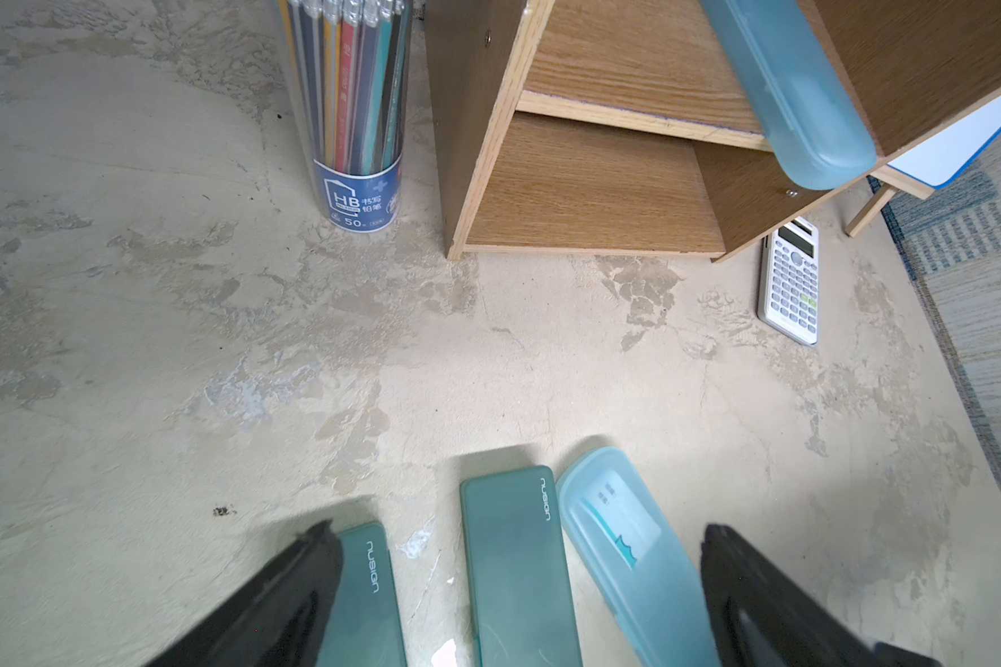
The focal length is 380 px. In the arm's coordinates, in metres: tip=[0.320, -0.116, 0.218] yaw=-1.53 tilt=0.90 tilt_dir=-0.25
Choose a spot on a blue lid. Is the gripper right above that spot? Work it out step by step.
Blue lid: at (623, 537)
Going straight down, the gripper lands at: (430, 508)
Error right in the image ≈ 0.146 m
Error up in the image ≈ -0.021 m
Image right, in the arm's axes = (cos(yaw), sin(yaw)) = (cos(-1.53), sin(-1.53)) = (0.041, -0.999)
Image up, in the arm's axes = (-sin(yaw), cos(yaw)) = (0.999, 0.041)
Move = error right × image right + error up × image up = 0.146 × (0.041, -0.999) + (-0.021) × (0.999, 0.041) = (-0.015, -0.147) m
Target = tip + move = (0.320, -0.116) + (-0.015, -0.147) = (0.305, -0.263) m
Distance to move = √((-0.015)² + (-0.147)²) = 0.148 m
Lined up (within 0.02 m)? 0.148 ≥ 0.02, so no
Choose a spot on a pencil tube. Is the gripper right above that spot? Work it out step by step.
Pencil tube: at (329, 26)
Going straight down, the gripper lands at: (430, 508)
Error right in the image ≈ -0.080 m
Error up in the image ≈ 0.192 m
Image right, in the arm's axes = (cos(yaw), sin(yaw)) = (cos(-1.53), sin(-1.53)) = (0.041, -0.999)
Image up, in the arm's axes = (-sin(yaw), cos(yaw)) = (0.999, 0.041)
Move = error right × image right + error up × image up = -0.080 × (0.041, -0.999) + 0.192 × (0.999, 0.041) = (0.189, 0.088) m
Target = tip + move = (0.320, -0.116) + (0.189, 0.088) = (0.509, -0.028) m
Distance to move = √(0.189² + 0.088²) = 0.208 m
Lined up (within 0.02 m)? 0.208 ≥ 0.02, so no
